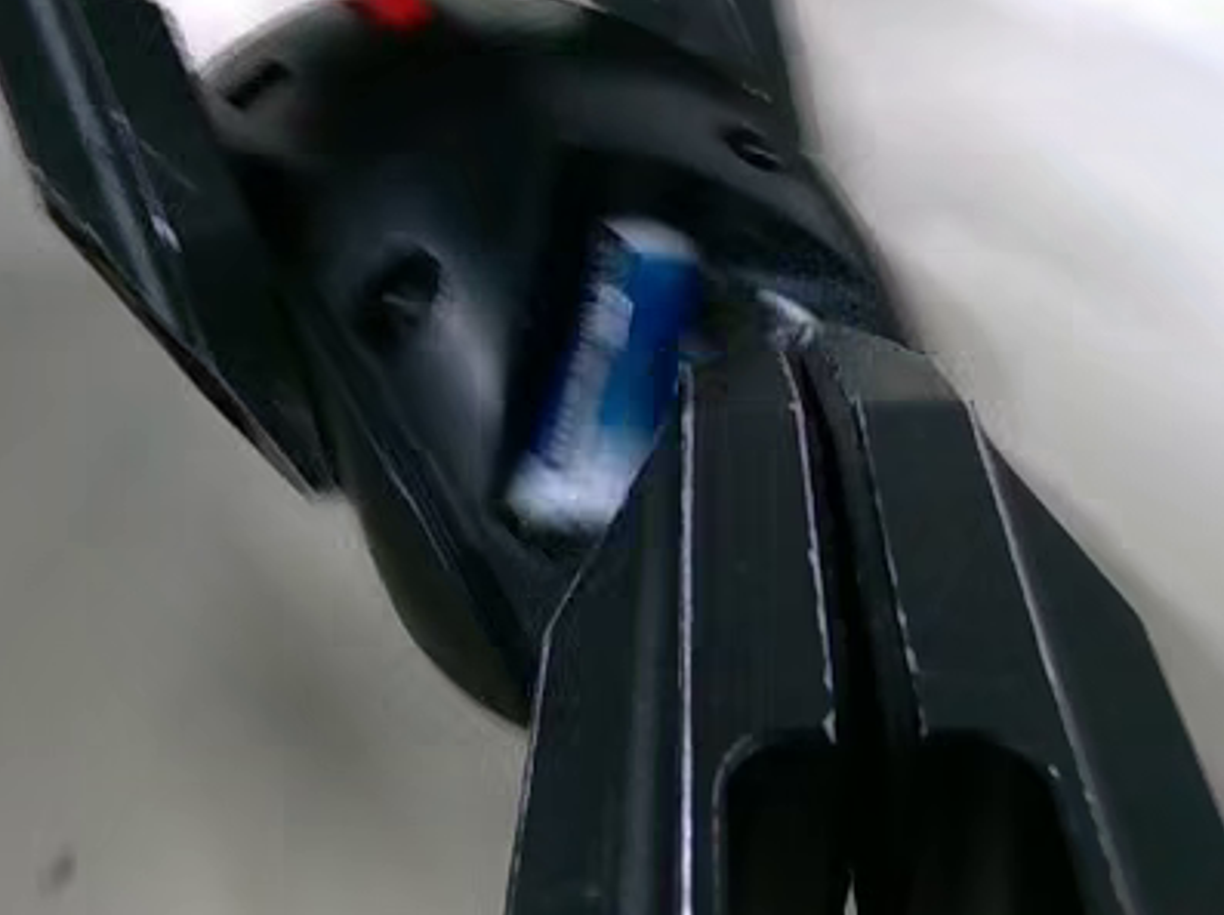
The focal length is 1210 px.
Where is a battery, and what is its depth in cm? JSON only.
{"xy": [612, 392], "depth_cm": 11.0}
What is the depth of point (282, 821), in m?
0.105
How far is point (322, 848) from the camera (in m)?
0.104
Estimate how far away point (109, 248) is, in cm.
11.3
